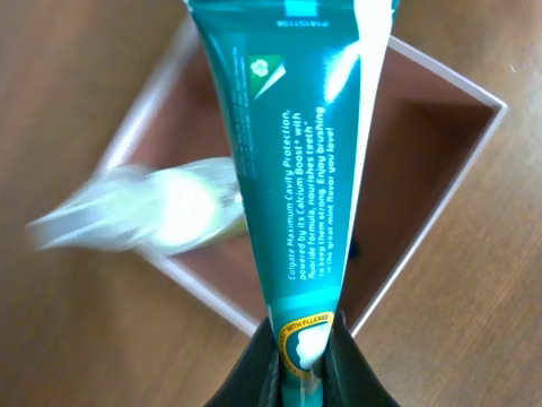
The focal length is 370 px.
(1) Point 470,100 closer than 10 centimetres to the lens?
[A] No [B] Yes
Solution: [A]
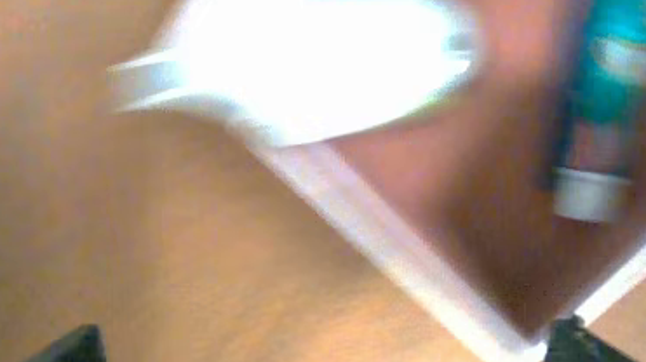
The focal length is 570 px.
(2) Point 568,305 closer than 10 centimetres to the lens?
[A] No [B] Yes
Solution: [A]
